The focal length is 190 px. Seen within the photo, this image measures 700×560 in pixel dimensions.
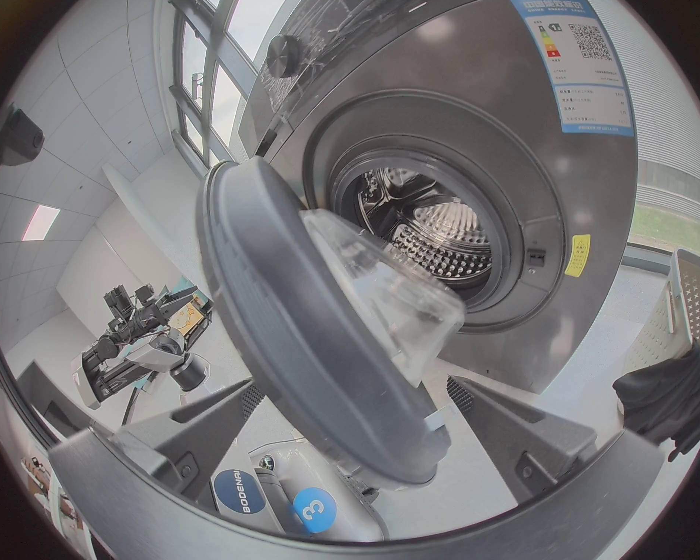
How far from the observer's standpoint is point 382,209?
61.7 cm

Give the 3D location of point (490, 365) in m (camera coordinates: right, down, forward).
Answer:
(0.344, 0.212, 0.383)

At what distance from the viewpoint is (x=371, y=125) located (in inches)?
6.96

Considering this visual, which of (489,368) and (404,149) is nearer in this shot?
(404,149)

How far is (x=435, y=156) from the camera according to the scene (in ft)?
0.55

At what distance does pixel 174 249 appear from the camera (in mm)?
2292

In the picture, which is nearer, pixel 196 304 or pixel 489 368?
pixel 489 368

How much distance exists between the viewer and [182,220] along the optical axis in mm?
2418

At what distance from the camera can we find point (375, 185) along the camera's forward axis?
581mm

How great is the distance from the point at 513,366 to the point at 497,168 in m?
0.41

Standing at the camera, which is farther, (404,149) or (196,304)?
(196,304)

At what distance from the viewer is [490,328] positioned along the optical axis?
0.978 ft

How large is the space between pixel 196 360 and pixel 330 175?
0.54m

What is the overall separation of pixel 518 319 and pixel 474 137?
0.26 meters

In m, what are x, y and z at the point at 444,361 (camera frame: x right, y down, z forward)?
(0.305, 0.265, 0.558)

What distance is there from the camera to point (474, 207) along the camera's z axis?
0.18m

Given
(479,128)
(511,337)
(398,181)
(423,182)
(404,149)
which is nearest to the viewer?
(479,128)

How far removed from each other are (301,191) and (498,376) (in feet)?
2.15

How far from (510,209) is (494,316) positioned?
0.20 meters

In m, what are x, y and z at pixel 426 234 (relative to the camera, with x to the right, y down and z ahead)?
(0.251, -0.149, 0.597)

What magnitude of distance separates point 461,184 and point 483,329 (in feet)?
0.91

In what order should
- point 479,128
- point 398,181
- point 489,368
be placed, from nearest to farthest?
point 479,128, point 489,368, point 398,181

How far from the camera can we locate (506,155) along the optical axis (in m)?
0.12
